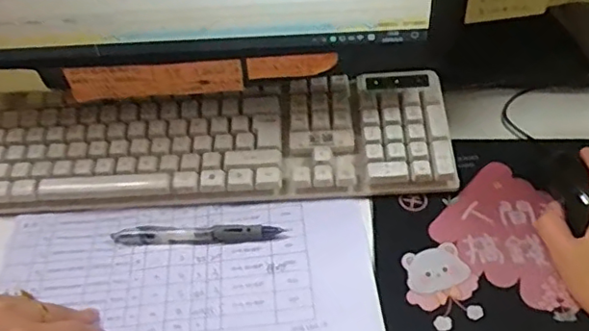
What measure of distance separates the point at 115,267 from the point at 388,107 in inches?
10.60

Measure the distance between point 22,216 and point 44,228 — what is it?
0.079 feet

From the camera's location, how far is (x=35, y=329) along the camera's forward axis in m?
0.348

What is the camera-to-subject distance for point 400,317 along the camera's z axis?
41.6 centimetres

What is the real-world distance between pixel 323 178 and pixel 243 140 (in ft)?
0.267

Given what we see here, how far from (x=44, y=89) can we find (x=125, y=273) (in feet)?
0.607

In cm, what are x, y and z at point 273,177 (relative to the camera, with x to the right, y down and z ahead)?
(-1.7, 1.0, 48.7)

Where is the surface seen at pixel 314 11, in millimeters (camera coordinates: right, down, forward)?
(16, -122, 461)

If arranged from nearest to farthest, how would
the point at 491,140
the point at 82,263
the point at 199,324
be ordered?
the point at 199,324 → the point at 82,263 → the point at 491,140

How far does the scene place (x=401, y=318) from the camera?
416 mm

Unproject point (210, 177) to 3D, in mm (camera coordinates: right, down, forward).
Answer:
(-72, 10, 492)

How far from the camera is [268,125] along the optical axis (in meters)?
0.517

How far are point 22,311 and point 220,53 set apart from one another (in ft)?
0.816

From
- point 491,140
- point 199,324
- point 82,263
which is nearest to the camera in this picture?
point 199,324

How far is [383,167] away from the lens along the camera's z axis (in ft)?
1.598

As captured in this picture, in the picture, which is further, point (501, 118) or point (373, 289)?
point (501, 118)

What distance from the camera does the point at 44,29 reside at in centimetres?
46.9

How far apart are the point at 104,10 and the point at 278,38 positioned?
14.0 cm

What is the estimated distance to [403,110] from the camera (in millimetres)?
516

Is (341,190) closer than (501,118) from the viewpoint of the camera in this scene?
Yes

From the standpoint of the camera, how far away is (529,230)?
457 millimetres

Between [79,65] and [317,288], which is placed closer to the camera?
[317,288]

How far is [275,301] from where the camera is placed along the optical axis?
430 millimetres
